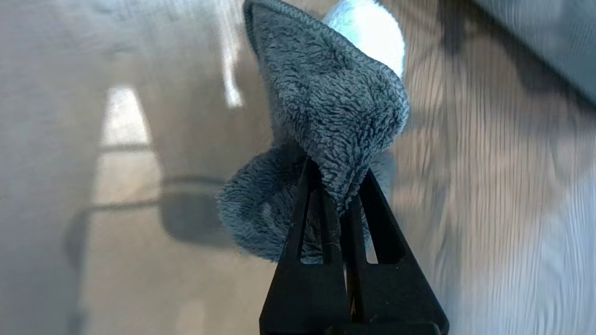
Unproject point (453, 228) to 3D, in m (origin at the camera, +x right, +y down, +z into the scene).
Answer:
(0.163, 0.063, 0.344)

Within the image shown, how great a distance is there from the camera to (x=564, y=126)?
13.15 inches

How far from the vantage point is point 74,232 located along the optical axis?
0.30 meters

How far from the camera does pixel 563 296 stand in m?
0.40

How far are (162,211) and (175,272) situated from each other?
0.07 m

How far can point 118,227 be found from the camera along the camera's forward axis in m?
0.31

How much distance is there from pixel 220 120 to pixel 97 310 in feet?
0.72

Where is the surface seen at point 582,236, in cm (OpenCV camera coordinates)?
(33.1, 8.1, 37.7)

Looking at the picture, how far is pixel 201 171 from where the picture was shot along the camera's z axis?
0.31 metres

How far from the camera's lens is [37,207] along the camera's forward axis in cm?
28.6

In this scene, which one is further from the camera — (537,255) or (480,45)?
(537,255)

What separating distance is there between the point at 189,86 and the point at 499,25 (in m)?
0.28

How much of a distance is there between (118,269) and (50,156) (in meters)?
0.12

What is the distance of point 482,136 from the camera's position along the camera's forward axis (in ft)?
1.05

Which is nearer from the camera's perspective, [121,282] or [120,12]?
[120,12]

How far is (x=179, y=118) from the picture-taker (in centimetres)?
29.0

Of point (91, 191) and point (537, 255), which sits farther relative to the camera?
point (537, 255)

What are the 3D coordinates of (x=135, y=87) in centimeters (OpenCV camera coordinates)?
(-13.0, -6.4, 27.5)

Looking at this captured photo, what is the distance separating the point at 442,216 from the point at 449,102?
0.376 ft

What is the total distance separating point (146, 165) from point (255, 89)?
4.56 inches

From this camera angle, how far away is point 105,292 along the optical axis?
32.1 cm
